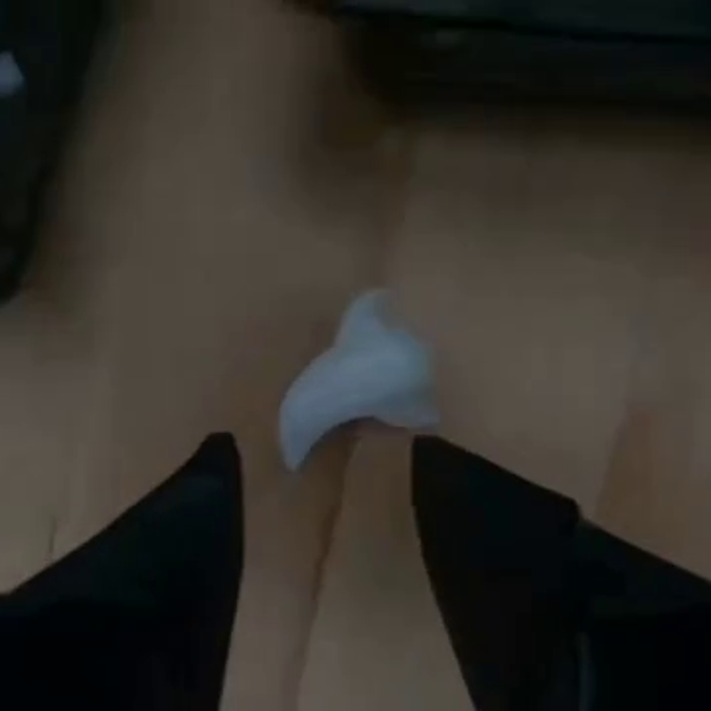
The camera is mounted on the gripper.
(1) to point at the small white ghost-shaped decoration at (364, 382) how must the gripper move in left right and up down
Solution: right: 0.4 cm, up: 1.3 cm
